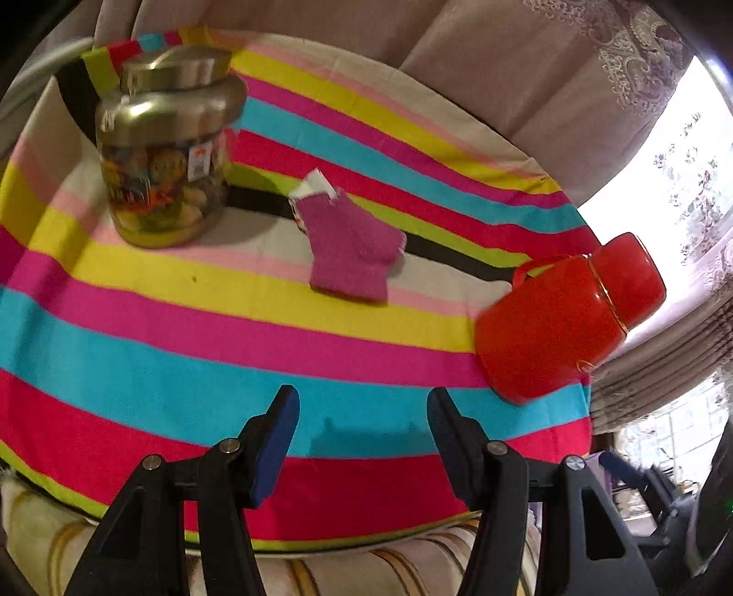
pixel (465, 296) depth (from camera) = 36.7 cm.
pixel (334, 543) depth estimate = 16.6 cm.
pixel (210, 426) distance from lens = 17.5 cm.
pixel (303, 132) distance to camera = 37.4 cm.
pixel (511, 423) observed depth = 29.5 cm.
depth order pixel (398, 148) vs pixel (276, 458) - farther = Pixel (398, 148).
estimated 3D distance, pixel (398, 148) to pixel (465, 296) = 29.9 cm.
